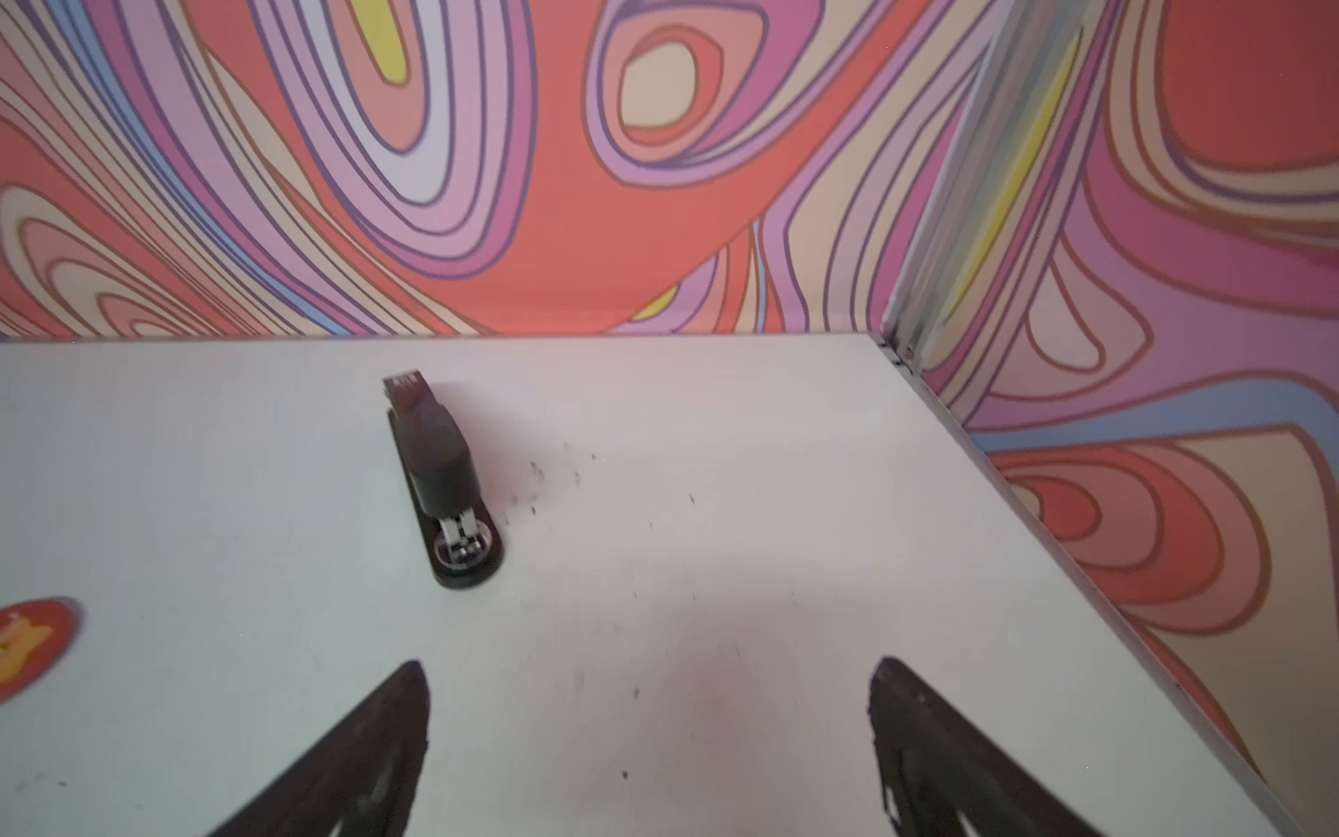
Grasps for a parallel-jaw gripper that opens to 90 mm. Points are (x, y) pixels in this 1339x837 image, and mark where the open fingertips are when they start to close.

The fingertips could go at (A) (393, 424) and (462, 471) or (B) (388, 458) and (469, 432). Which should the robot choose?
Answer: B

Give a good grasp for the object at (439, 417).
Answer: [[384, 458], [469, 427]]

